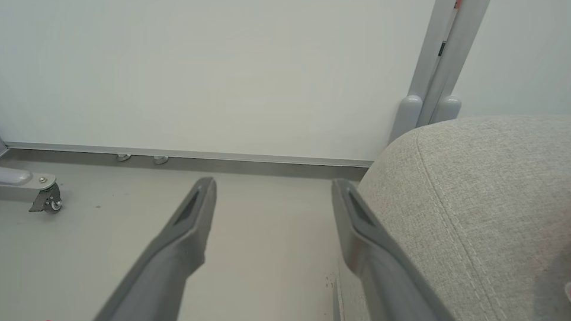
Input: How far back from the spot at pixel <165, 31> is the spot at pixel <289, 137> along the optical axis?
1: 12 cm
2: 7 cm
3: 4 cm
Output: 1
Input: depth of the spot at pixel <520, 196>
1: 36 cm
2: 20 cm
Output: 2
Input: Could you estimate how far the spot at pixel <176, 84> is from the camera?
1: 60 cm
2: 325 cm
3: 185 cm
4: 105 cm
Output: 1
